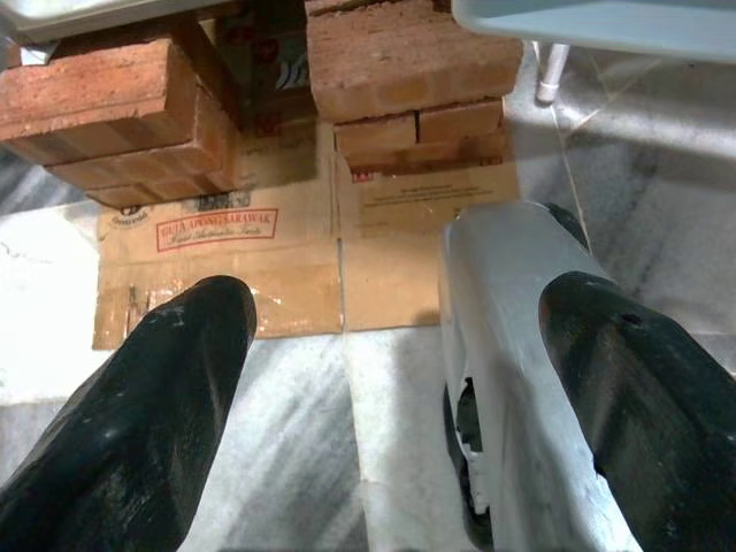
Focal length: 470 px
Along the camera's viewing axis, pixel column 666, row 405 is 6.2cm out.
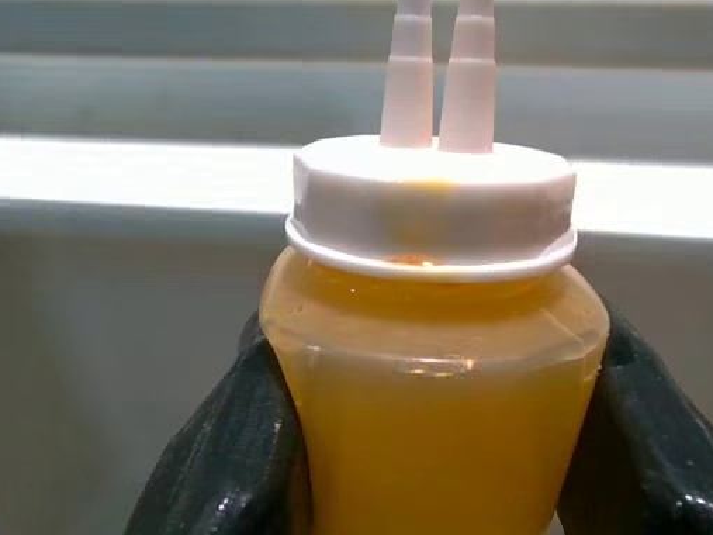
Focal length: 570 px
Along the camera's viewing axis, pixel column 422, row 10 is 6.5cm out.
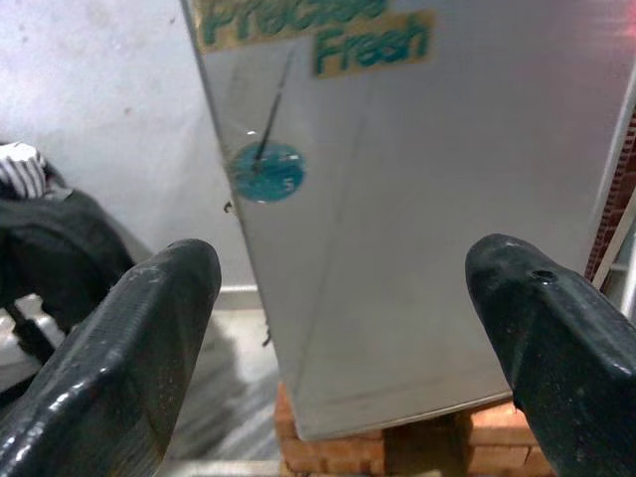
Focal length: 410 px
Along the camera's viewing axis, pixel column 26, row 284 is 81.2cm out.
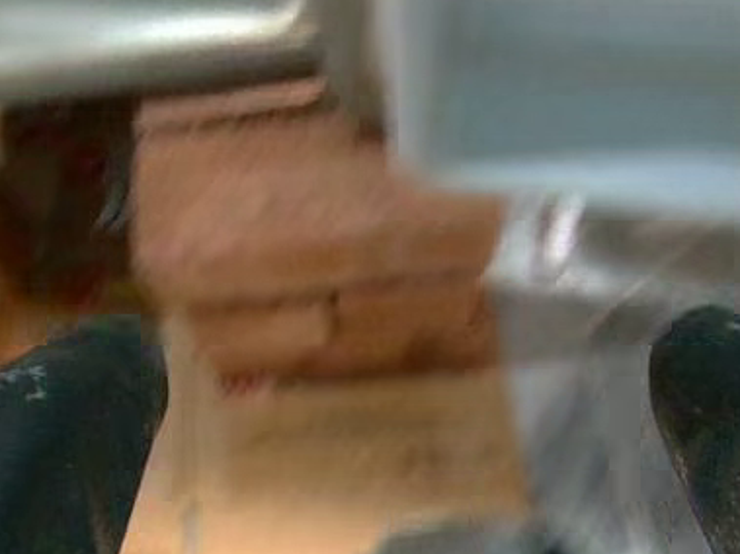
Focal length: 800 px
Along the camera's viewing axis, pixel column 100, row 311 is 65.6cm out.
